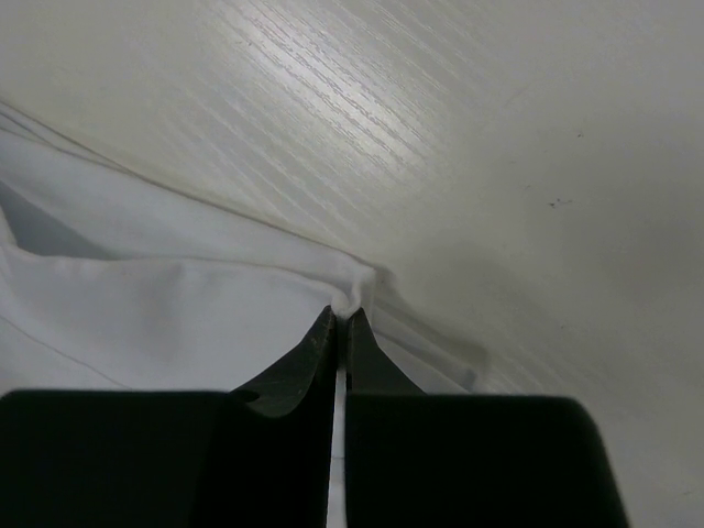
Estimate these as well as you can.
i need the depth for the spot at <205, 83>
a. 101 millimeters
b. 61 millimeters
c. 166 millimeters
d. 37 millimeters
c. 166 millimeters
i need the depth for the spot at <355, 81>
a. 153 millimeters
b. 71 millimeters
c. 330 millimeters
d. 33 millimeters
a. 153 millimeters
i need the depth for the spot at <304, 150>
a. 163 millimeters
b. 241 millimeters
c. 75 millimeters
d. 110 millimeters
a. 163 millimeters
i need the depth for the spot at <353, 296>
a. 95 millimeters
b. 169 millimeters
b. 169 millimeters
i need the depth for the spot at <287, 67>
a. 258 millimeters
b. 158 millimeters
b. 158 millimeters
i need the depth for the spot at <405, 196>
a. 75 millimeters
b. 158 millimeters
b. 158 millimeters
